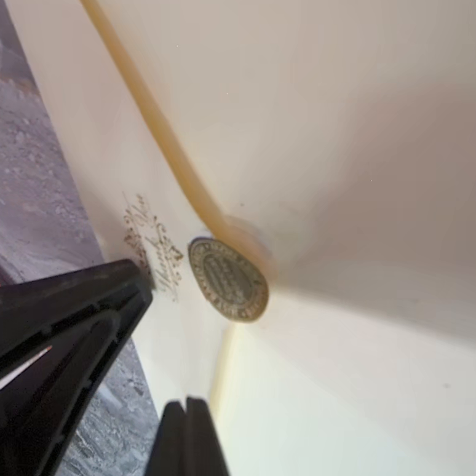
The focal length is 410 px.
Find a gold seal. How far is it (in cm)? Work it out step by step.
Location: (231, 281)
Endpoints: (190, 242), (261, 313)
Apparent size = sqrt((261 - 190)**2 + (313 - 242)**2) = 100 px
Real size ~ 2.6 cm
Distance = focal length * real size / apparent size = 410 * 2.6 / 100 = 10.7 cm
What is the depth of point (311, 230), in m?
0.093
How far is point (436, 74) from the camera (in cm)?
6.7
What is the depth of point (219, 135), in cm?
9.6
